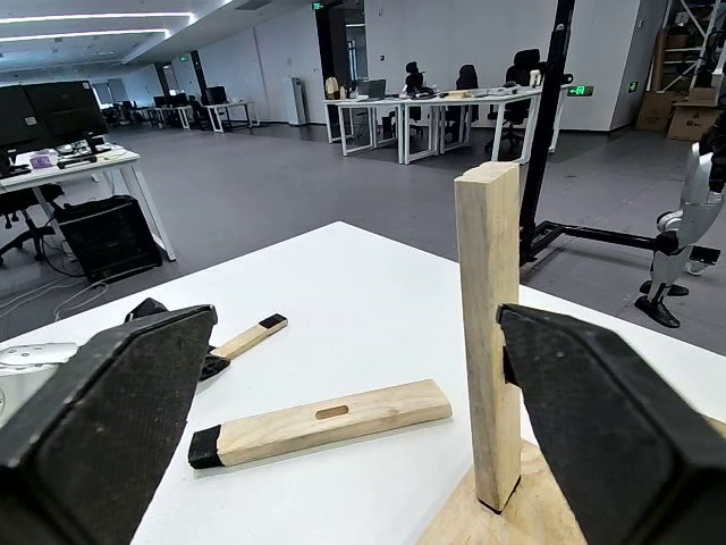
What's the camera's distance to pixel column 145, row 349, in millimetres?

69 millimetres

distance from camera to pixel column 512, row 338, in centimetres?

8.8 centimetres

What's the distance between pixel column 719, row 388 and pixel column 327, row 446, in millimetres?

376 millimetres

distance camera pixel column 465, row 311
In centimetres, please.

19.1 centimetres

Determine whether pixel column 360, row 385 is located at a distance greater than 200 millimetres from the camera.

yes

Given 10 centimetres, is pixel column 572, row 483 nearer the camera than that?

yes

